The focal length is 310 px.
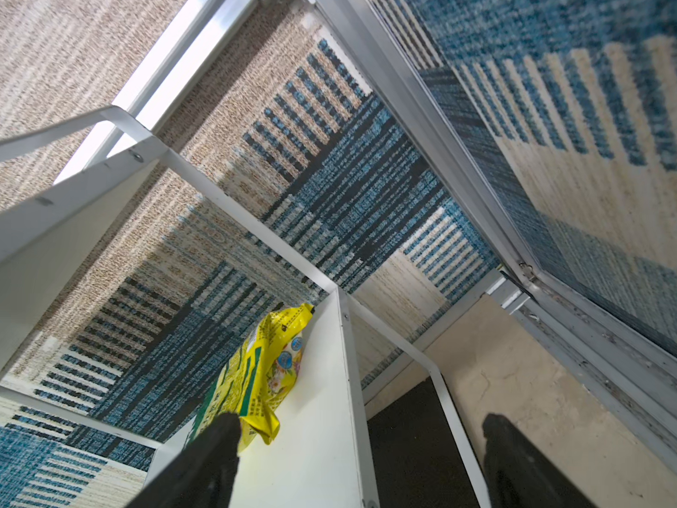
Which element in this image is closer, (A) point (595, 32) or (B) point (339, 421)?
(A) point (595, 32)

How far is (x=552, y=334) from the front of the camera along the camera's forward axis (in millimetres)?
303

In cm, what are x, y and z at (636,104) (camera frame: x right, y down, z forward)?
(11.7, -5.5, 11.4)

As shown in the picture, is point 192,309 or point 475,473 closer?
point 475,473

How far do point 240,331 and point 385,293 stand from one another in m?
0.190

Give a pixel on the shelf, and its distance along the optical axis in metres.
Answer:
(305, 463), 0.190 metres

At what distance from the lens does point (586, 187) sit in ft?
0.597

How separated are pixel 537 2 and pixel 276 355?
238 millimetres

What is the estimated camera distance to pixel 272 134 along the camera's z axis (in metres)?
0.311

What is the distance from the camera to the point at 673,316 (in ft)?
0.680

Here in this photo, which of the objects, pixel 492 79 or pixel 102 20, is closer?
pixel 492 79

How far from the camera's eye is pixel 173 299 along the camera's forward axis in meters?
0.370

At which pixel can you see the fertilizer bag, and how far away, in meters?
(264, 371), 0.220 meters

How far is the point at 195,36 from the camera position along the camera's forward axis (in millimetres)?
245

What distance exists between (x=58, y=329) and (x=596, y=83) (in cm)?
49.5

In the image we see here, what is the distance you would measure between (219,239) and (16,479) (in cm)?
42.0

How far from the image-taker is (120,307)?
1.189ft

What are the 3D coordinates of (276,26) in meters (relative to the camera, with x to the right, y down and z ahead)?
(-0.052, -0.182, 0.274)

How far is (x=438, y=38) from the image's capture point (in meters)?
0.200
